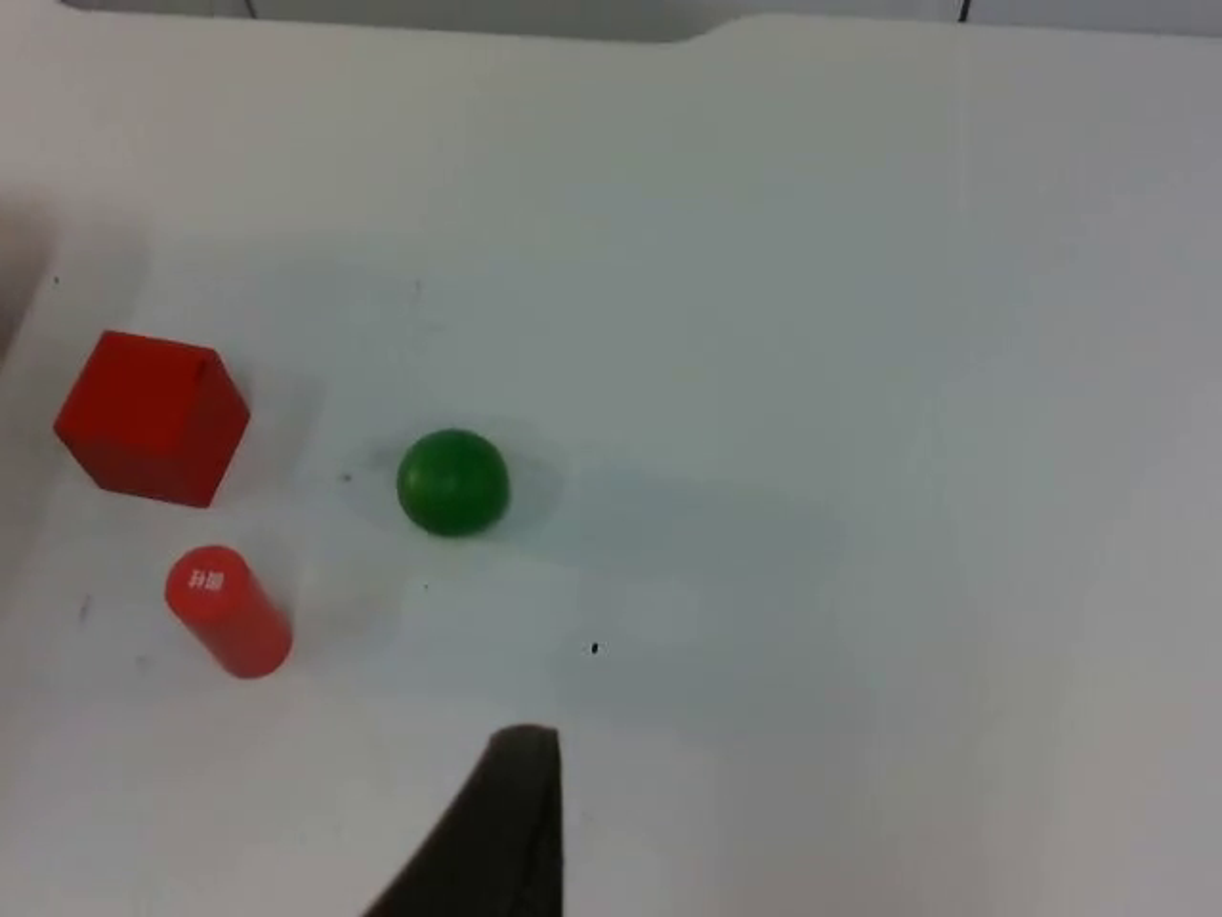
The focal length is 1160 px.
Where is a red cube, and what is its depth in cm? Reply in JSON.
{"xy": [151, 417], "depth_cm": 45.0}
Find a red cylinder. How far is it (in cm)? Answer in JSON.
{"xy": [230, 610], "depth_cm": 39.9}
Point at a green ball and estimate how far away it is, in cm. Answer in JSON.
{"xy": [453, 484], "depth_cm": 44.7}
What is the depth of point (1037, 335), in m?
0.521
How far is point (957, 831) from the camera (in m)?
0.412
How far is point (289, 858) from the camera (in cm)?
41.4
